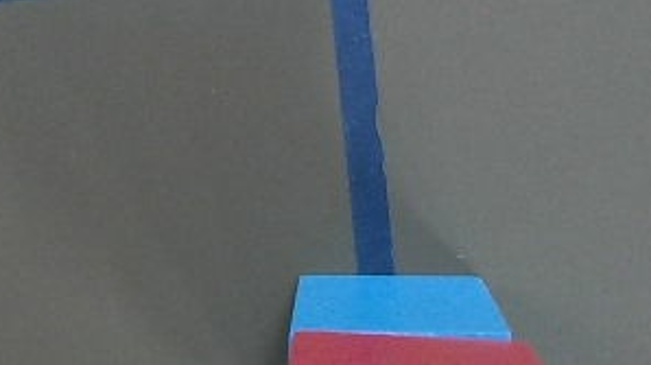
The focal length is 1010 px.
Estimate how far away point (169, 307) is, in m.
0.265
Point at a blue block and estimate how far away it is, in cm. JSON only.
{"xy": [403, 298], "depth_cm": 24.2}
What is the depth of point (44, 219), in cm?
26.4
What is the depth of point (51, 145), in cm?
26.3
